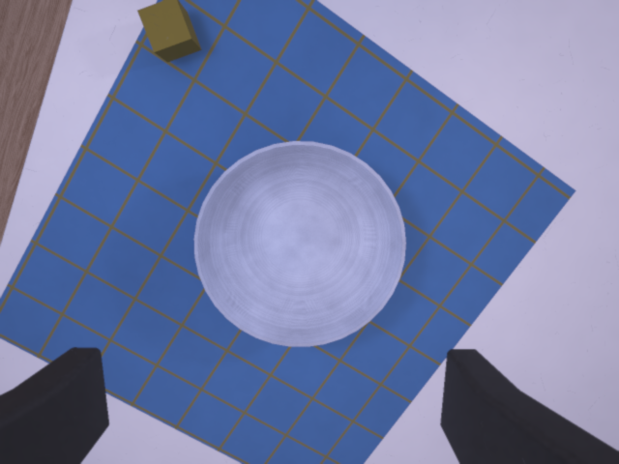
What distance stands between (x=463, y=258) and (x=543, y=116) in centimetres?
15.7

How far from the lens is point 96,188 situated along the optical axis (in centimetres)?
35.9

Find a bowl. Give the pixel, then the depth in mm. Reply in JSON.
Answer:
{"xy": [300, 244], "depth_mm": 373}

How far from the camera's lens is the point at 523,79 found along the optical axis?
13.88 inches

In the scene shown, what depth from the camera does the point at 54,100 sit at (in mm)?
343

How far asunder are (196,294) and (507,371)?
0.352m

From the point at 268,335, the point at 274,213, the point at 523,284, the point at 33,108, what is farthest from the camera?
the point at 33,108

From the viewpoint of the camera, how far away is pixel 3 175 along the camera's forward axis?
120.0 cm

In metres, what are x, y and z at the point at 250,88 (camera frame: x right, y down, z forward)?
(-0.055, -0.134, 0.346)

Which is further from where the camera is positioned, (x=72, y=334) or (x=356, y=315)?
(x=72, y=334)

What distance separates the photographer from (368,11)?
336 millimetres

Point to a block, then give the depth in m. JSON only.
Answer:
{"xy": [169, 30], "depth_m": 0.303}

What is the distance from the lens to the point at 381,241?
35.1 centimetres

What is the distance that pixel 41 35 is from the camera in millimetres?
1122

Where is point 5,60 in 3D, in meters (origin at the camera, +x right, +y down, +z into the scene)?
(-0.932, -0.526, 1.133)

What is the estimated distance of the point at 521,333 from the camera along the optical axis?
0.405 meters

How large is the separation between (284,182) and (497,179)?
21.2 cm

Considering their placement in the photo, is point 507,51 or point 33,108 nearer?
point 507,51

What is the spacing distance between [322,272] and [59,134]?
28.4 centimetres
